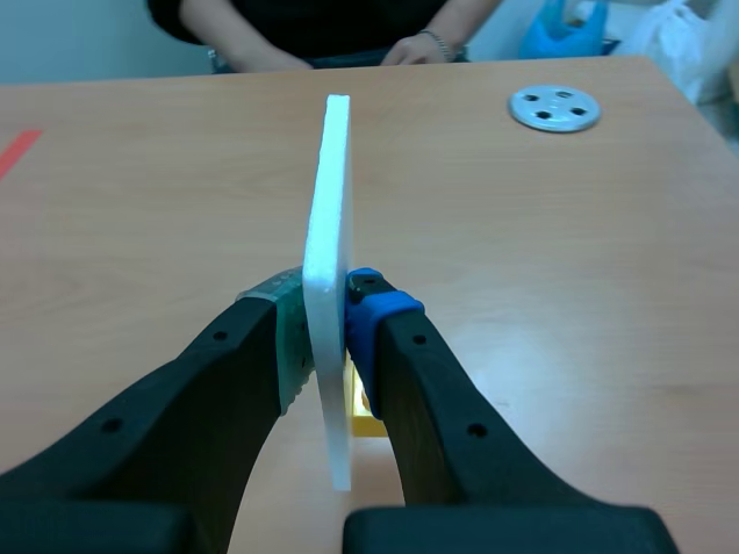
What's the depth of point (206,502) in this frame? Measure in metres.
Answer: 0.078
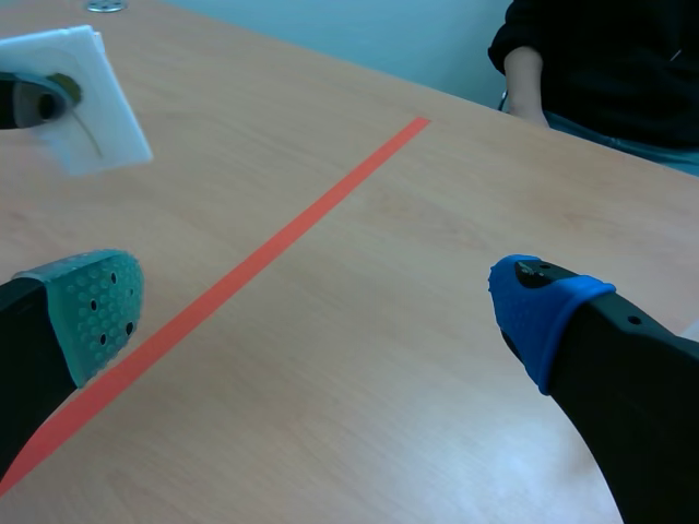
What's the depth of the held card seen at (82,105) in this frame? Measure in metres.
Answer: 0.253
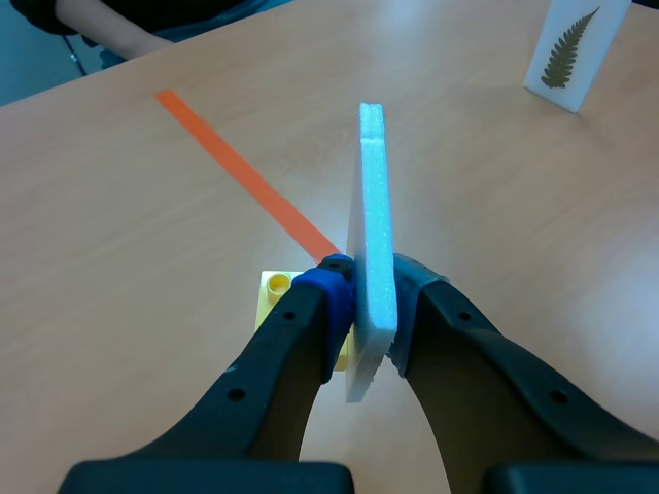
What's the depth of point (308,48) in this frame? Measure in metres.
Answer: 0.468
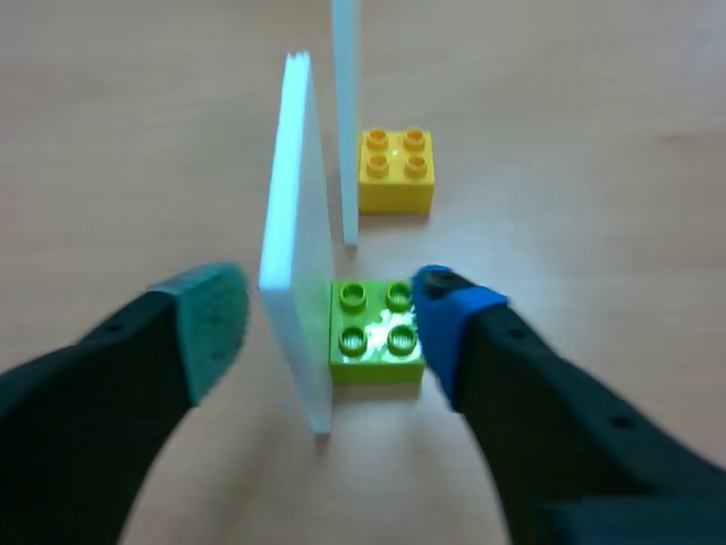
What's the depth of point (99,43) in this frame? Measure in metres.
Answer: 0.286
